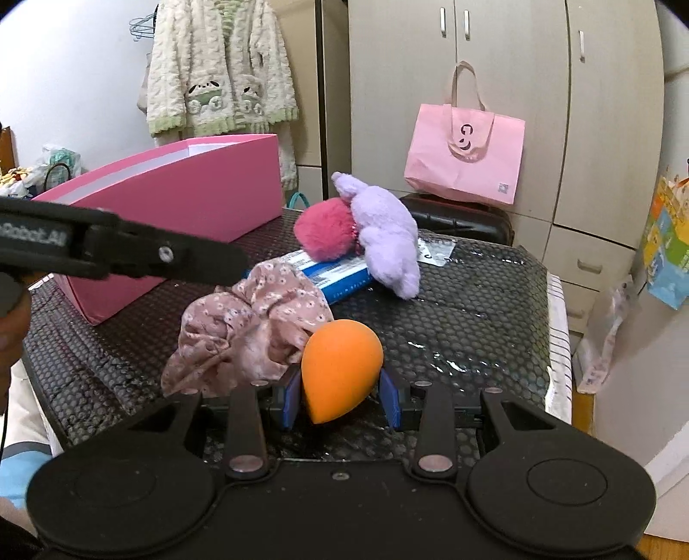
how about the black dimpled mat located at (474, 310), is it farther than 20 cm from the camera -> Yes.
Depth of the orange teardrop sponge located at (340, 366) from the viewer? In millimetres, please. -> 129 mm.
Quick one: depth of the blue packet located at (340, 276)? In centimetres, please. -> 25.1 cm.
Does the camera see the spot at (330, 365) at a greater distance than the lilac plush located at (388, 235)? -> No.
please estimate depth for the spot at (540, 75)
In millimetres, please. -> 610 mm.
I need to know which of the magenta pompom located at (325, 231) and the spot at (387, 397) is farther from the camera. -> The magenta pompom located at (325, 231).
